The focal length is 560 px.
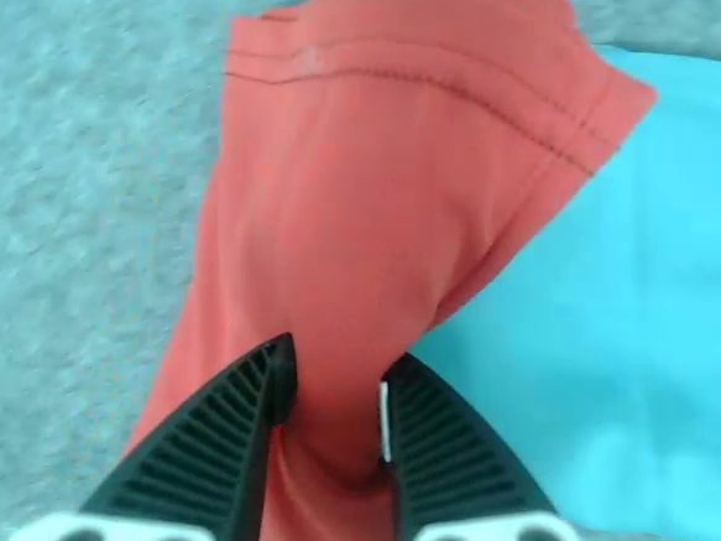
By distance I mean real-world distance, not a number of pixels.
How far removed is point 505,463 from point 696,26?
0.199 meters

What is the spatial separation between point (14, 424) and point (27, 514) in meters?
0.035

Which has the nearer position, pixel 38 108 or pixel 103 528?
pixel 103 528

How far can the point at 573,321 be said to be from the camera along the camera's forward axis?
18.2 cm

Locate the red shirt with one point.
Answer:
(369,202)

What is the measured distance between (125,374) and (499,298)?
5.71 inches

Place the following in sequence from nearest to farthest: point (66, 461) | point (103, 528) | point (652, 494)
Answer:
1. point (103, 528)
2. point (652, 494)
3. point (66, 461)

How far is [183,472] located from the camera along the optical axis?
8.9 centimetres

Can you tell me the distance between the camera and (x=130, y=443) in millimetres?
210

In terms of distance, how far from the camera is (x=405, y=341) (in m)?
0.122

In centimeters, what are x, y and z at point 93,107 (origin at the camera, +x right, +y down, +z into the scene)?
(-11.1, -6.8, 23.2)

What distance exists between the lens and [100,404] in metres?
0.219

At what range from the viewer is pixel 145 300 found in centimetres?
22.1

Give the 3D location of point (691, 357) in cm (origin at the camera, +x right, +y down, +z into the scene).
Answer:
(10.3, 2.7, 17.2)

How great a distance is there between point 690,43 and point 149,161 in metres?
0.215

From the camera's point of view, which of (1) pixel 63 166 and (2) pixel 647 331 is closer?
(2) pixel 647 331

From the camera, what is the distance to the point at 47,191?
0.231 m

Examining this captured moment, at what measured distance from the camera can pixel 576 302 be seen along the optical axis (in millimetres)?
183
